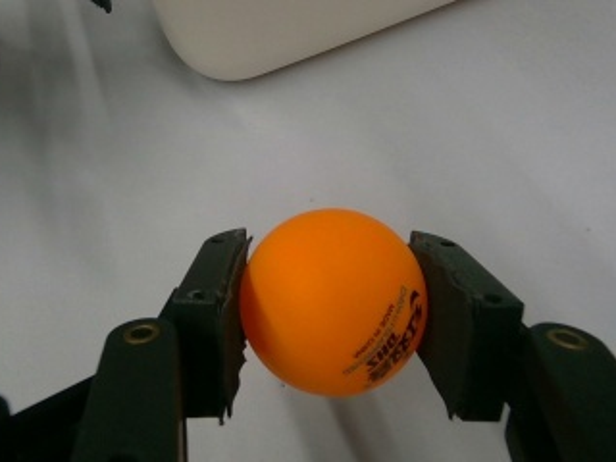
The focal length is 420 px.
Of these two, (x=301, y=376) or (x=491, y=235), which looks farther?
(x=491, y=235)

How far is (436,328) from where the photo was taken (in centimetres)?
7.7

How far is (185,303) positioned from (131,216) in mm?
126

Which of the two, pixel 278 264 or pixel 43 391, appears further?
pixel 43 391

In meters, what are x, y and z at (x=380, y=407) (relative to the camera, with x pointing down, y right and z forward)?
(0.057, 0.023, 0.135)

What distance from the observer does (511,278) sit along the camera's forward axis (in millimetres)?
152

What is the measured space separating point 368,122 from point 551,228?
0.085 meters

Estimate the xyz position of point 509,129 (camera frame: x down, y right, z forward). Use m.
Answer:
(-0.043, 0.086, 0.183)

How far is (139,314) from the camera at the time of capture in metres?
0.153

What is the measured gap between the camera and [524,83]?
19.4 cm

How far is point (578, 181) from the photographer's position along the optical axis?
0.169 m

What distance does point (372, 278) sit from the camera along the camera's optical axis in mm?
66

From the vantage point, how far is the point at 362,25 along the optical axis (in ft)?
0.648

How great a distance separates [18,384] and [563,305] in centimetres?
19.4

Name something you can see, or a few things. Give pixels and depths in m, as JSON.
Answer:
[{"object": "white sheet", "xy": [503, 145], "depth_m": 0.179}, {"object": "orange ball", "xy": [332, 314], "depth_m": 0.063}]

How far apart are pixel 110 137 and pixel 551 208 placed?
0.193 m

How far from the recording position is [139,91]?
0.207 metres

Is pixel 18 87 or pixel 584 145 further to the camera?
pixel 18 87
